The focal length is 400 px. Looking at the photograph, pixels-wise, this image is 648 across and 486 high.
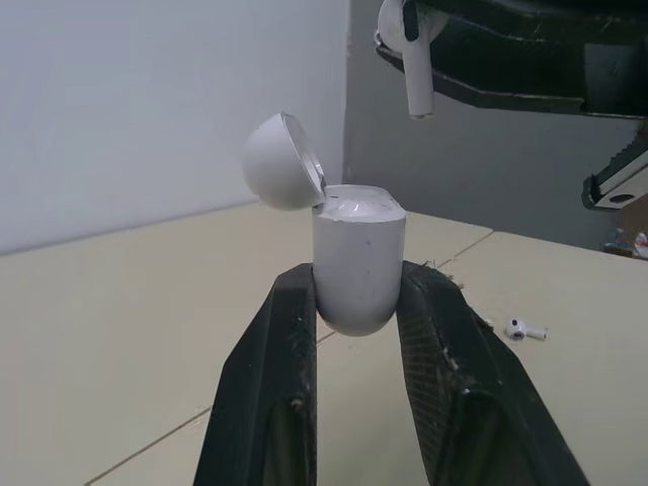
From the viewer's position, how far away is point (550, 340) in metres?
0.32

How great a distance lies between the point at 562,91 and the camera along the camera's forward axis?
9.8 centimetres

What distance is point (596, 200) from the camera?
0.346 ft

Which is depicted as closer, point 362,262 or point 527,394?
point 527,394

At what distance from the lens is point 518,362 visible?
6.4cm

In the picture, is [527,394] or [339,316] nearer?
[527,394]

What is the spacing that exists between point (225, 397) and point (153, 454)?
0.19 meters

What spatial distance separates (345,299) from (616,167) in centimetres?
7.6

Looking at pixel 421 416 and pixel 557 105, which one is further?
pixel 557 105

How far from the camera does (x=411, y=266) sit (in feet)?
0.30

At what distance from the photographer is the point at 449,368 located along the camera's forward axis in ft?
0.20

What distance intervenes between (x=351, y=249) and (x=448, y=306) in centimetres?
2.1

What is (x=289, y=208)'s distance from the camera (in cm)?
8.7

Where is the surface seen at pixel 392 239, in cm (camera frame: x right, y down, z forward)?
(1.4, -0.1, 8.2)

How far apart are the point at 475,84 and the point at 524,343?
0.922 ft

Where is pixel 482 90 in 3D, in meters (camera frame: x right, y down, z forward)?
(0.039, -0.038, 0.098)

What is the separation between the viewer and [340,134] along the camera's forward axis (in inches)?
35.46
